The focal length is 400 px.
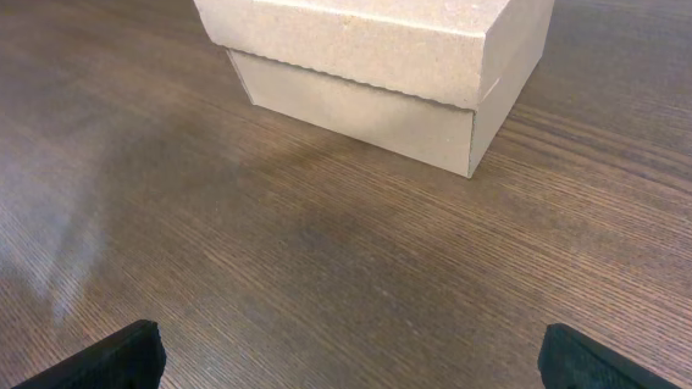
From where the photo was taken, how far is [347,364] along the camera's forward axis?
19.7 cm

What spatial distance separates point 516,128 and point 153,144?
0.933ft

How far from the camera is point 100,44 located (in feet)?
1.523

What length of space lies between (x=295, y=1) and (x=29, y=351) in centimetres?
25.9

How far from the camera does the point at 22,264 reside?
0.926ft

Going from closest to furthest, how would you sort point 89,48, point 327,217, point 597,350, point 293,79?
1. point 597,350
2. point 327,217
3. point 293,79
4. point 89,48

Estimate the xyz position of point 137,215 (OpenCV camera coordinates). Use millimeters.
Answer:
(-151, 15, 288)

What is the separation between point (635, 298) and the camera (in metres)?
0.187

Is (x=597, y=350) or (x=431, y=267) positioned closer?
(x=597, y=350)

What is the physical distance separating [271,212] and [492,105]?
0.500 feet

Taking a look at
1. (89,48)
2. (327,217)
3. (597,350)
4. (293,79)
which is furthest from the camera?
(89,48)

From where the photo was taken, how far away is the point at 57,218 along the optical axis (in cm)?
30.3

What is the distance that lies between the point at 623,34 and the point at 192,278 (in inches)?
14.11

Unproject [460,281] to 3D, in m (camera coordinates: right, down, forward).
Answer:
(0.062, 0.046, 0.210)

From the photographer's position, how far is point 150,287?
0.816 ft

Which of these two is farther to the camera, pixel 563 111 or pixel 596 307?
pixel 563 111

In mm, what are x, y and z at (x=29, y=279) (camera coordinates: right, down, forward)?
(-216, 59, 273)

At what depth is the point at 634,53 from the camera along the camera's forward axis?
284 millimetres

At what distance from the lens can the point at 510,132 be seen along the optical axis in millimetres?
264

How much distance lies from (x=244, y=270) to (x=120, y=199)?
13.1 cm

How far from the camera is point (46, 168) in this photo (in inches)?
13.50

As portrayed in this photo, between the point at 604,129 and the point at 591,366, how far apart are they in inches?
8.82

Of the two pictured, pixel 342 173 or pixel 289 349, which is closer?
pixel 289 349
